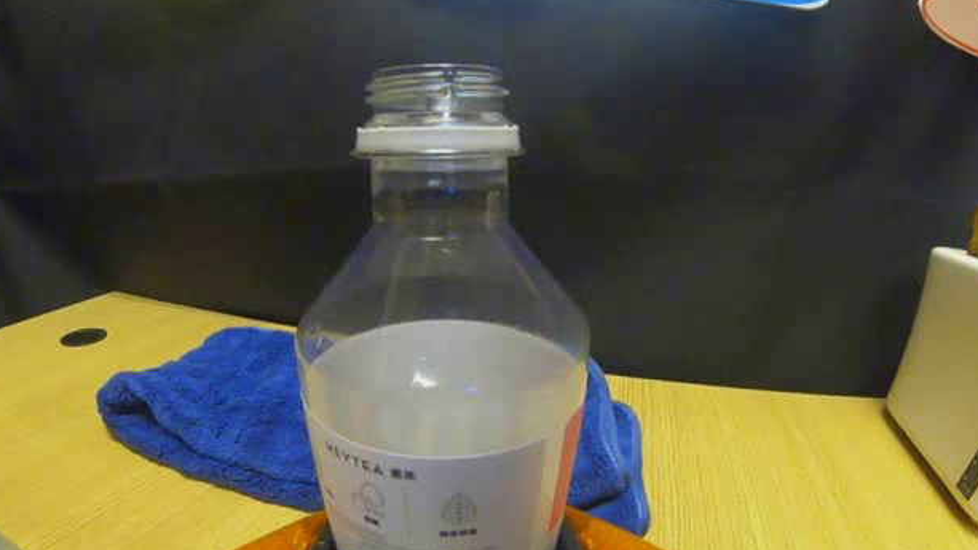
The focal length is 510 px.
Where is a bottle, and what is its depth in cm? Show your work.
Pixel: (442, 330)
Endpoints: (300, 374), (584, 374)
Size in the image = 584 - 300 = 284 px
Real size: about 5.0 cm
Distance = focal length * real size / size in the image = 510 * 5.0 / 284 = 9.0 cm
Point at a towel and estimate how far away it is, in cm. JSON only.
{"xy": [208, 410], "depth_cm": 29.8}
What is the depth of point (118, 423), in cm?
29.9
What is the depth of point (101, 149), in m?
0.561
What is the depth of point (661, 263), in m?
0.393
